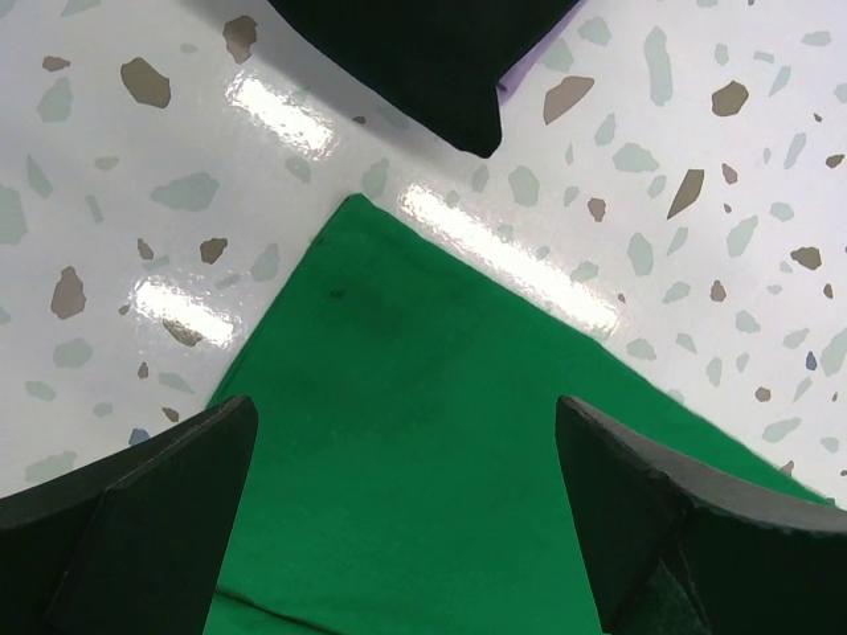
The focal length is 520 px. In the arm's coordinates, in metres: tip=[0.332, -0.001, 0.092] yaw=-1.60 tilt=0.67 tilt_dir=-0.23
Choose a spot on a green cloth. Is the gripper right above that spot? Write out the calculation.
Green cloth: at (404, 509)
Spot straight below the gripper: (381, 343)
Offset right in the image ≈ 0.009 m
Offset up in the image ≈ -0.081 m
Image right, in the arm's axes = (cos(yaw), sin(yaw)) = (cos(-1.60), sin(-1.60)) = (-0.029, -1.000)
Image up, in the arm's axes = (-sin(yaw), cos(yaw)) = (1.000, -0.029)
Move = offset right × image right + offset up × image up = 0.009 × (-0.029, -1.000) + (-0.081) × (1.000, -0.029) = (-0.081, -0.007) m
Goal = tip + move = (0.332, -0.001) + (-0.081, -0.007) = (0.251, -0.008) m
Distance to move = √((-0.081)² + (-0.007)²) = 0.081 m
Lined up (within 0.02 m)? 0.081 ≥ 0.02, so no
